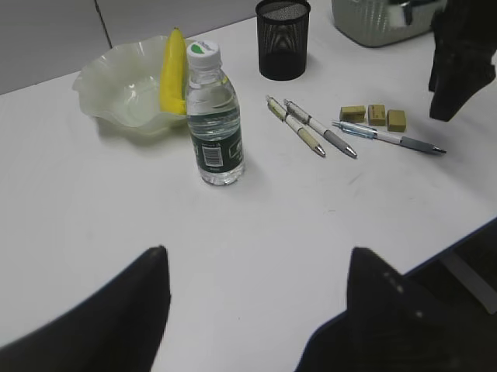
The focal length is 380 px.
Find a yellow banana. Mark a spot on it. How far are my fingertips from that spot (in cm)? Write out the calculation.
Where the fingertips would meet: pixel (257, 284), depth ~ 12.0 cm
Yellow banana: pixel (172, 101), depth ~ 52.3 cm
Ahead = object depth - fingertip depth = 52.3 - 12.0 = 40.3 cm
Right of the fingertips ~ -10.8 cm
Down from the fingertips ~ -13.2 cm
Total distance = sqrt(ahead**2 + right**2 + down**2) = sqrt(40.3**2 + (-10.8)**2 + (-13.2)**2) = 43.8 cm
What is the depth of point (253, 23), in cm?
75.5
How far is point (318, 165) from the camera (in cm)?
48.4
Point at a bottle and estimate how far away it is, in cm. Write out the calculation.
Pixel: (213, 108)
Edge pixels: (188, 116), (238, 109)
Span in the image = sqrt((238 - 188)**2 + (116 - 109)**2) = 50 px
Real span ~ 5.4 cm
Depth = focal length * real span / span in the image = 380 * 5.4 / 50 = 41.0 cm
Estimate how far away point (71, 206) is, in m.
0.46
